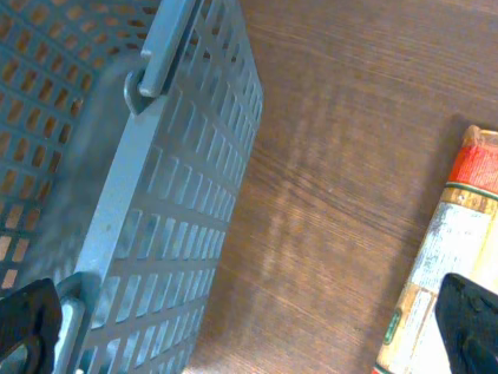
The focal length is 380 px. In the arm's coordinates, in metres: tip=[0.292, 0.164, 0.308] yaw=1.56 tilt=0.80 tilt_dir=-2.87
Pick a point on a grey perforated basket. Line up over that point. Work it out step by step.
Grey perforated basket: pixel (51, 126)
Spot straight below the gripper: (337, 286)
Error right in the picture ≈ -0.313 m
Error up in the picture ≈ 0.177 m
Picture right, in the arm's axes = (cos(yaw), sin(yaw)) = (cos(1.56), sin(1.56)) = (0.011, 1.000)
Picture up, in the arm's axes = (-sin(yaw), cos(yaw)) = (-1.000, 0.011)
Move = error right × picture right + error up × picture up = -0.313 × (0.011, 1.000) + 0.177 × (-1.000, 0.011) = (-0.180, -0.311) m
New position = tip + move = (0.292, 0.164) + (-0.180, -0.311) = (0.112, -0.147) m
Length of the move = √((-0.180)² + (-0.311)²) = 0.359 m
Lined up before moving (within 0.02 m)? 0.359 ≥ 0.02, so no
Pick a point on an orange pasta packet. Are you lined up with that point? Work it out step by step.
Orange pasta packet: pixel (486, 243)
Spot straight below the gripper: (337, 286)
Error right in the picture ≈ 0.133 m
Error up in the picture ≈ 0.036 m
Picture right, in the arm's axes = (cos(yaw), sin(yaw)) = (cos(1.56), sin(1.56)) = (0.011, 1.000)
Picture up, in the arm's axes = (-sin(yaw), cos(yaw)) = (-1.000, 0.011)
Move = error right × picture right + error up × picture up = 0.133 × (0.011, 1.000) + 0.036 × (-1.000, 0.011) = (-0.035, 0.133) m
New position = tip + move = (0.292, 0.164) + (-0.035, 0.133) = (0.257, 0.297) m
Length of the move = √((-0.035)² + 0.133²) = 0.138 m
Lined up (within 0.02 m)? 0.138 ≥ 0.02, so no
